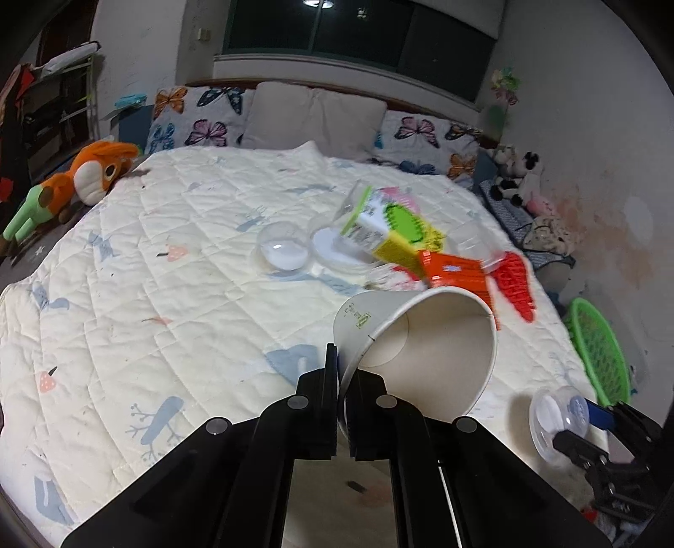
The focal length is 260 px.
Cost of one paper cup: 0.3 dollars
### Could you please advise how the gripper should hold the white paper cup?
Gently, to avoid crushing it

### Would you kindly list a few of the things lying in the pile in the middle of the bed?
Clear plastic lids, a yellow-green packet, an orange wrapper

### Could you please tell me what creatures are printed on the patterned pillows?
Butterflies

### Find the depth of pixel (x=241, y=156). Use centimeters.
45.8

### What's the distance from my viewpoint to pixel (x=244, y=357), in centimeters?
18.8

### which of the paper cup at pixel (x=421, y=350) and the bed at pixel (x=126, y=261) does the camera see from farther away
bed

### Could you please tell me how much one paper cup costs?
One paper cup costs 0.3 dollars.

